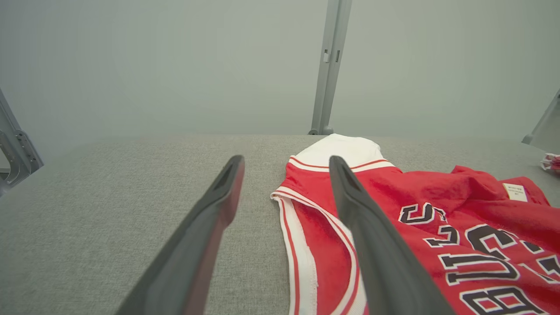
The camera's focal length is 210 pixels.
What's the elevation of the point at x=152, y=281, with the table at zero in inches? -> 5.3 inches
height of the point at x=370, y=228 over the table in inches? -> 5.2 inches
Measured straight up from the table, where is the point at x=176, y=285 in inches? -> 5.3 inches
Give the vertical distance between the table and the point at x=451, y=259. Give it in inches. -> 0.9 inches
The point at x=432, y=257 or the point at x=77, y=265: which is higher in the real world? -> The point at x=432, y=257
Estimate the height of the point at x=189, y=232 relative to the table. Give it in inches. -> 5.3 inches
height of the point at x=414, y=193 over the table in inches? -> 1.0 inches
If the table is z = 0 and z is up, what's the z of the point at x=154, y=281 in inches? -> 5.4 inches
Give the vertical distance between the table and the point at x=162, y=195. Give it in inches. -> 0.0 inches
